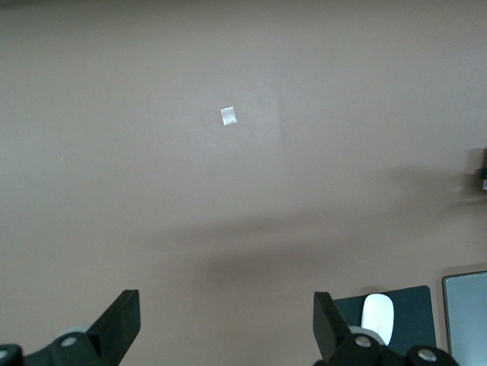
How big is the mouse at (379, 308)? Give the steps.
Real span ≈ 7.6 cm
Endpoints: (376, 333), (381, 293)
Apparent span = √((381 - 376)² + (333 - 293)²) = 40 px
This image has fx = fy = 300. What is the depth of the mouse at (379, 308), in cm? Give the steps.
Depth = focal length · real span / apparent span = 300 · 7.6 / 40 = 57.0 cm
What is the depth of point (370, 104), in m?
0.543
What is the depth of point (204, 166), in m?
0.553
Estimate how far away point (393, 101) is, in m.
0.543
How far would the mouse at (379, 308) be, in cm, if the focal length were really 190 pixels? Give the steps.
Depth = focal length · real span / apparent span = 190 · 7.6 / 40 = 36.1 cm
